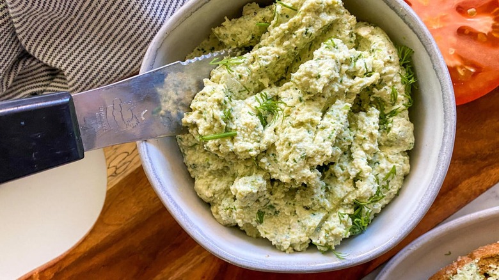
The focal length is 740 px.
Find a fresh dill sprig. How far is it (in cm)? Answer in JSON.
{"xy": [408, 72], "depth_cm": 32.3}
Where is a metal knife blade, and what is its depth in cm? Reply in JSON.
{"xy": [141, 104], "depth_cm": 31.3}
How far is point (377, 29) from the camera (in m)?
0.323
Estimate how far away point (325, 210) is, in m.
0.315
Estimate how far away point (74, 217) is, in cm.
37.2
